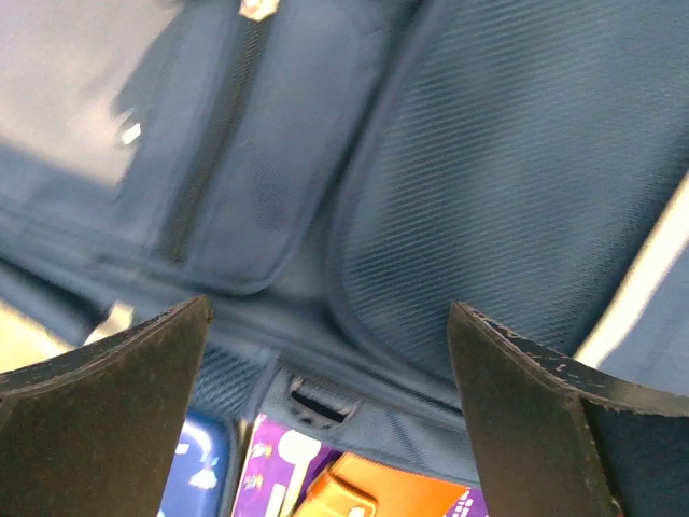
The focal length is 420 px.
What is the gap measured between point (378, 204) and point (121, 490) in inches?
4.36

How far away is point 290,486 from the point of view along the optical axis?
9.91 inches

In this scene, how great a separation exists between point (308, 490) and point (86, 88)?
247mm

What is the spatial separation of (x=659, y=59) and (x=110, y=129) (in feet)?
0.762

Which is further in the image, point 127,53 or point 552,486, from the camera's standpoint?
point 127,53

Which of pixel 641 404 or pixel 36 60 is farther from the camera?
pixel 36 60

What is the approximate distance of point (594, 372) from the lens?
86 mm

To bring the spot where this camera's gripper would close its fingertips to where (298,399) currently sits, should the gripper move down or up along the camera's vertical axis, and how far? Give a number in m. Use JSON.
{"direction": "down", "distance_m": 0.040}

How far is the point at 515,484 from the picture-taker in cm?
8.9

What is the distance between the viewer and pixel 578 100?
0.143 meters

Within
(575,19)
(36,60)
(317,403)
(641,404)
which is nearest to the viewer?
(641,404)

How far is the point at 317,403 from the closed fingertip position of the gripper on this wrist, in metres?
0.049

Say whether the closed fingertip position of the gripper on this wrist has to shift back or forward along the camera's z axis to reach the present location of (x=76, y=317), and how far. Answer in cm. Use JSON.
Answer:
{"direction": "forward", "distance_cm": 4.6}

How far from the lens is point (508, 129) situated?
14.5 cm

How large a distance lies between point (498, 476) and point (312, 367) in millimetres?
86

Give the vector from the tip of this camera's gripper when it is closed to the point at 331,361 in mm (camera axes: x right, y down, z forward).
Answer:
(1, 22, 18)

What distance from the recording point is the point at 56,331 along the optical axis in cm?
19.6

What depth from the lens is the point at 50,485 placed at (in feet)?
0.235

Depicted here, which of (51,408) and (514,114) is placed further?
(514,114)

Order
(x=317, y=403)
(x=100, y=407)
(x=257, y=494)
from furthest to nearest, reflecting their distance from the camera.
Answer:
(x=257, y=494) → (x=317, y=403) → (x=100, y=407)

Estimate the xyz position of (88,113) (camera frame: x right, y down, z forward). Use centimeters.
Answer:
(-12.5, -7.3, 20.6)

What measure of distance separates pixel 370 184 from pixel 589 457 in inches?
4.20

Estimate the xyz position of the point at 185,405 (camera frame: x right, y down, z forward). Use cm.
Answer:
(-4.9, 4.5, 13.0)

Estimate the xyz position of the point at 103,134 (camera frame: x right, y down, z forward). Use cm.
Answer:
(-11.9, -6.3, 20.7)

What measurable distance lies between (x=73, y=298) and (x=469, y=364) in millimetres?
180

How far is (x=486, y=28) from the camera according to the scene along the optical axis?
0.446 feet

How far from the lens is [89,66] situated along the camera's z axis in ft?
0.656
